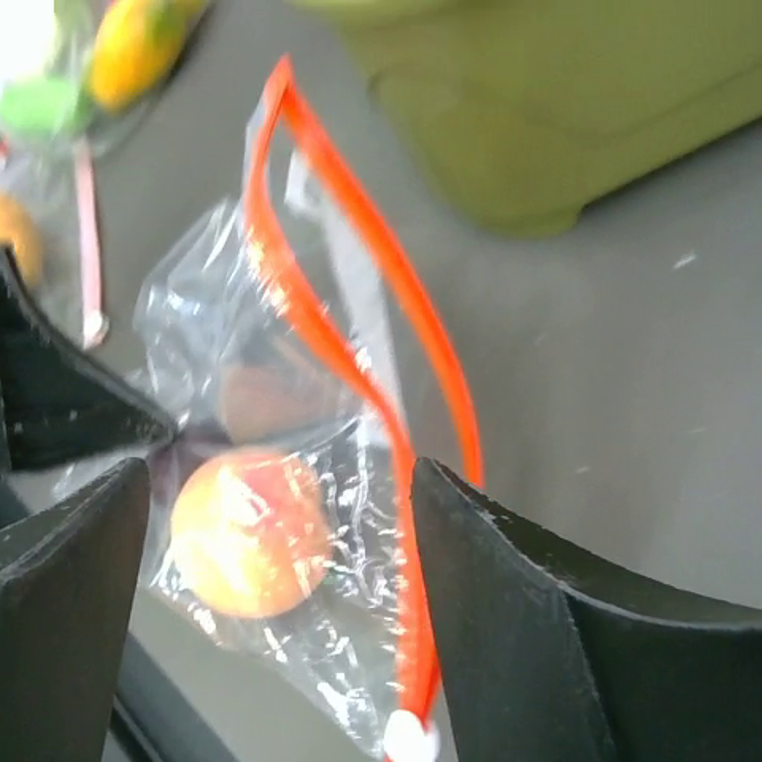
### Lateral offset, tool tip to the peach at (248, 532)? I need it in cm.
For the peach at (248, 532): 1.6 cm left.

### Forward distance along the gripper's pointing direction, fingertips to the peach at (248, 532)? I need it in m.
0.039 m along the approach axis.

